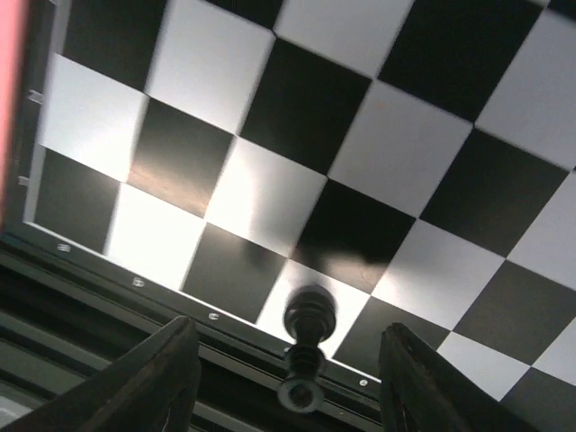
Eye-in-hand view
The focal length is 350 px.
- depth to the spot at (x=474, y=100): 9.9 cm.
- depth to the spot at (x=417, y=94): 10.0 cm.
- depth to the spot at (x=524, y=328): 11.9 cm.
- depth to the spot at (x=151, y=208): 12.4 cm.
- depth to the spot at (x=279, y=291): 12.7 cm.
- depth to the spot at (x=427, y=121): 10.2 cm.
